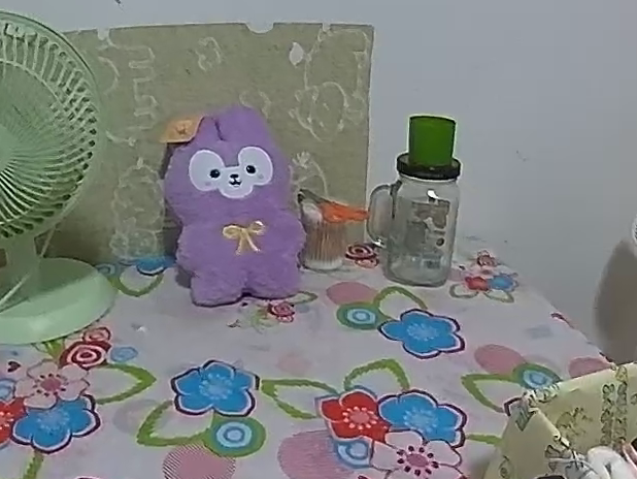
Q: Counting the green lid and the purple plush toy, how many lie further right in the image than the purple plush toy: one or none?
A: One
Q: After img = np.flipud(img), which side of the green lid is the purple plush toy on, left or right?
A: Left
